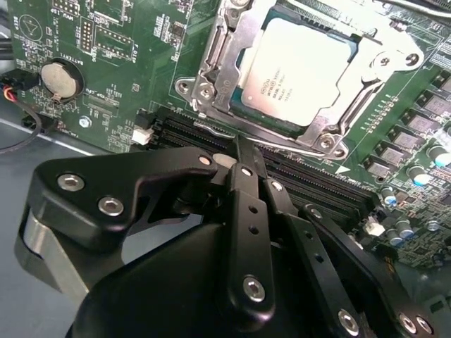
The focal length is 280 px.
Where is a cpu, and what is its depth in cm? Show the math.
Position in the image: (296, 74)
Opposite edges: (279, 118), (313, 29)
Apparent size = sqrt((313 - 279)**2 + (118 - 29)**2) = 95 px
True size ~ 4.4 cm
Depth = focal length * true size / apparent size = 280 * 4.4 / 95 = 13.0 cm
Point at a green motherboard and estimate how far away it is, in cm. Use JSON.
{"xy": [119, 43], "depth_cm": 14.4}
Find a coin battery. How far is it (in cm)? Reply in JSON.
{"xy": [63, 79], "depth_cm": 15.4}
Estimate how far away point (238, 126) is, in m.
0.160
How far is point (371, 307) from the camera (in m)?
0.088
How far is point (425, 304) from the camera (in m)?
0.173
